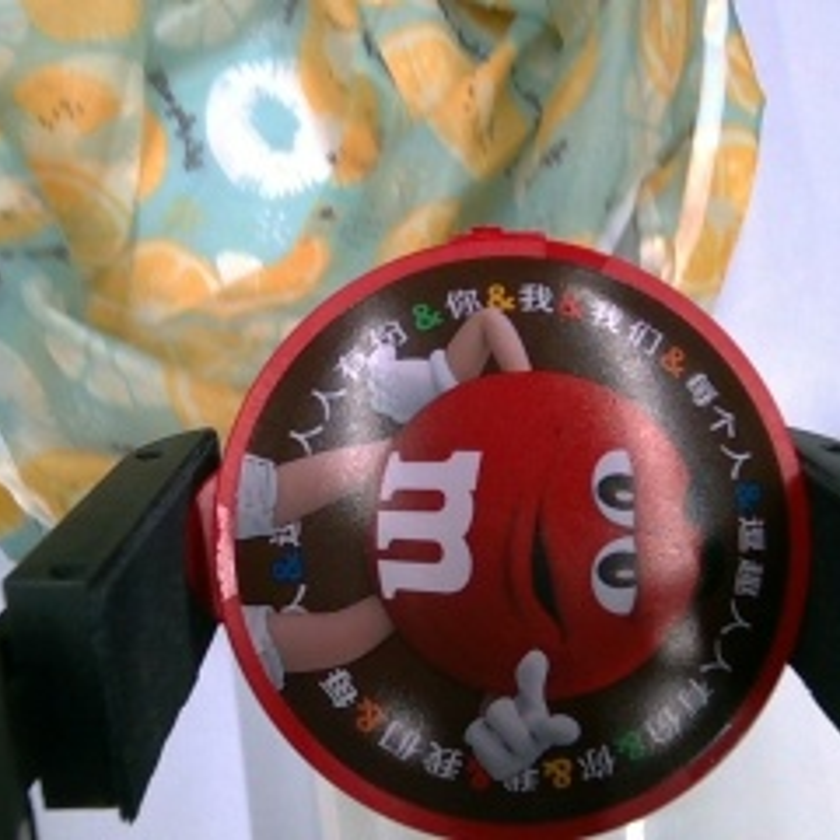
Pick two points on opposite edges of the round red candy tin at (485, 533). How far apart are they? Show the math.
True span ≈ 6.2 cm
Endpoints: (218, 533), (806, 533)
Span in pixels = 806 - 218 = 588 px
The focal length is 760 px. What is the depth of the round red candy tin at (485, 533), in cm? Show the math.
Depth = focal length × true span / span in pixels = 760 × 6.2 / 588 = 8.0 cm
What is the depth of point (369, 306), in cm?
7.9
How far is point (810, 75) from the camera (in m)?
0.294
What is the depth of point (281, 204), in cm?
23.9
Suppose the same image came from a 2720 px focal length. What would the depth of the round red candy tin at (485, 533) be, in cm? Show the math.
Depth = focal length × true span / span in pixels = 2720 × 6.2 / 588 = 28.7 cm
